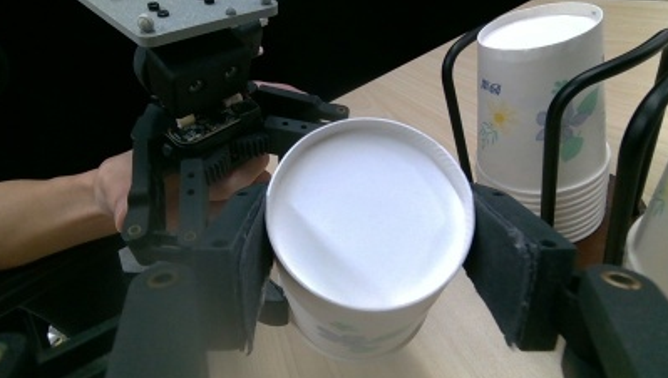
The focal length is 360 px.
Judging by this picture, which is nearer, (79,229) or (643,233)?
(643,233)

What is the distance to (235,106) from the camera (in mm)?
186

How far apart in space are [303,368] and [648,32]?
18.58 inches

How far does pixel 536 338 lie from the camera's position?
74 mm

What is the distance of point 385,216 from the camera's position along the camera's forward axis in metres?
0.084

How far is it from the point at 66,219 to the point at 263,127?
0.209 metres

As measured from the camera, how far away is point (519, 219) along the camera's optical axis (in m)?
0.079

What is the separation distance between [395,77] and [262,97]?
350mm

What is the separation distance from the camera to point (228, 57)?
0.519 ft

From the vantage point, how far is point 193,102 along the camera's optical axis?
0.166 metres

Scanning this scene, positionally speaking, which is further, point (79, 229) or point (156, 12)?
point (79, 229)

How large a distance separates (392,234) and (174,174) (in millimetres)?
138

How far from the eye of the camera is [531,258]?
70 millimetres

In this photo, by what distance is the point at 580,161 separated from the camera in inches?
7.31

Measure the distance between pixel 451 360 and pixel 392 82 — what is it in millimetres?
384

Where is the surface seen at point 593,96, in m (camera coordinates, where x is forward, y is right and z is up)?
(0.170, 0.123, 0.044)

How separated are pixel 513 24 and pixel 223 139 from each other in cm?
16.0

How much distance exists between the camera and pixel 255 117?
7.37 inches

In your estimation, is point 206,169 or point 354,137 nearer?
point 354,137

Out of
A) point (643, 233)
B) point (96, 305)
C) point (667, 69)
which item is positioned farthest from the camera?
point (96, 305)

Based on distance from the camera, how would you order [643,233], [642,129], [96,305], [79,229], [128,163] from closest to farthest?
[642,129] < [643,233] < [128,163] < [79,229] < [96,305]

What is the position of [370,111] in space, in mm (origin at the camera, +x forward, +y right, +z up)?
(457, 46, 98)

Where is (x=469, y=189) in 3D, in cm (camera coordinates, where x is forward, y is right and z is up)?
(8.6, 3.2, 0.0)
